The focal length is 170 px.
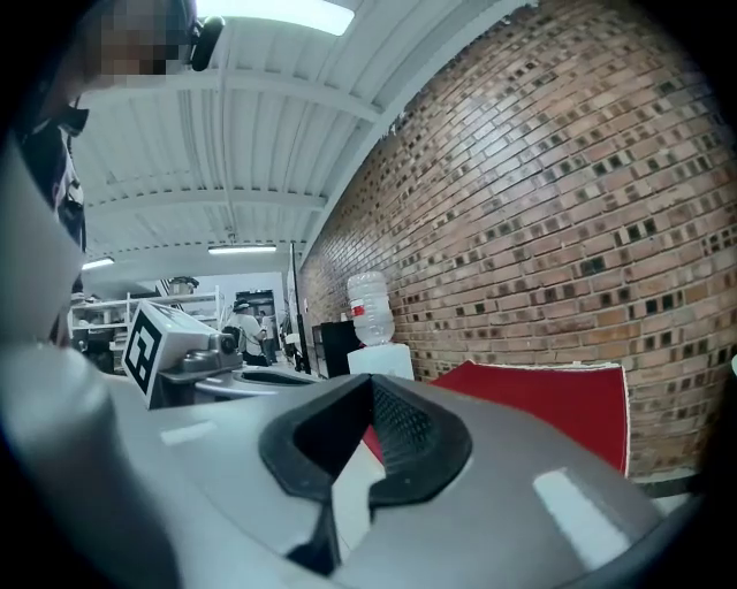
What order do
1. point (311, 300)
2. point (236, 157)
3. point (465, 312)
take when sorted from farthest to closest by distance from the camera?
point (311, 300) > point (236, 157) > point (465, 312)

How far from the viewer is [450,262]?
0.834 metres

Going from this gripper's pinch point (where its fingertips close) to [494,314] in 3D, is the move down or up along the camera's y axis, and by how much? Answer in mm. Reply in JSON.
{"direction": "down", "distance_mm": 58}

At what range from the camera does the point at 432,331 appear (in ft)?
3.147

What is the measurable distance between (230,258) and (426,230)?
4.099 metres

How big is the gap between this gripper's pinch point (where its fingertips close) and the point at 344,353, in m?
1.427

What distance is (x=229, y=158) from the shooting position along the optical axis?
1.321 m

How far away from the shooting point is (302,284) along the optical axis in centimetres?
399.8

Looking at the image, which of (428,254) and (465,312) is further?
(428,254)

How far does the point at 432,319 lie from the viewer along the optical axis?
0.957 metres

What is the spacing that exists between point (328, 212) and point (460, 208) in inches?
75.99

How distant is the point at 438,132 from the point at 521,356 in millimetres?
1219

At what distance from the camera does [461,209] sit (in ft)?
2.466

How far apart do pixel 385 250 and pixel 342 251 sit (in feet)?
2.595

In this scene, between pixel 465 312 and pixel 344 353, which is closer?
pixel 465 312

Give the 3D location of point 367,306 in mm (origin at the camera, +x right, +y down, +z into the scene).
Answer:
(-23, 98, 981)

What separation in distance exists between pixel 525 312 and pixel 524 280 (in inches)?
5.00

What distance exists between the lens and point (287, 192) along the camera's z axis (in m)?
2.161

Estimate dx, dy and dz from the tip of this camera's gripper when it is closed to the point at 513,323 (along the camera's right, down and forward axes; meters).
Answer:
(0.585, 0.089, 0.489)

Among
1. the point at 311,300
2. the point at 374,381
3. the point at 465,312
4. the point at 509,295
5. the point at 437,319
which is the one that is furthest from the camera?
the point at 311,300

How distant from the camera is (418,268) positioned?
1018 millimetres

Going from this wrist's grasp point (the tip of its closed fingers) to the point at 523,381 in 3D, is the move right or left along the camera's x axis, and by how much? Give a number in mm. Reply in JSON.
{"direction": "right", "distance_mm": 491}

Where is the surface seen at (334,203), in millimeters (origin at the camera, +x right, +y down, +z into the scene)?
(-476, -1096, 2058)

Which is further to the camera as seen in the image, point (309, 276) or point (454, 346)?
point (309, 276)

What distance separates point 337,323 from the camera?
148.1 centimetres

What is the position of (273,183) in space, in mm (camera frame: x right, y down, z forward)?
(-1309, -1408, 1930)

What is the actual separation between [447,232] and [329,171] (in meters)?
1.951
